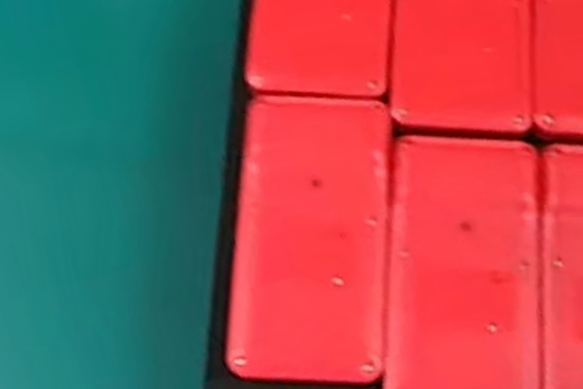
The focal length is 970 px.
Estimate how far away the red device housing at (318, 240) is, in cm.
40.0
